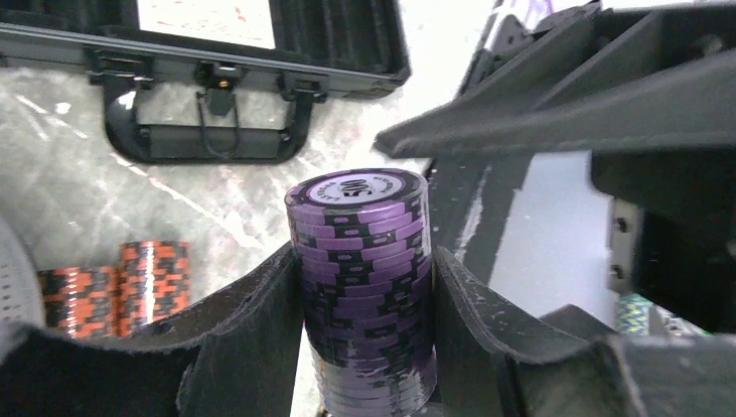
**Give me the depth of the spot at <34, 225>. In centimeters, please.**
26.0cm

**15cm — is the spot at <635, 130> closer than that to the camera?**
yes

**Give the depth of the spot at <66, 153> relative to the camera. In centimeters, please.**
27.4cm

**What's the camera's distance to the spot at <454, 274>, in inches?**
4.4in

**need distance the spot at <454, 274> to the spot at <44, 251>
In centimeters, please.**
25.8cm

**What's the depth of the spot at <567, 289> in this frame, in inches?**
20.9in

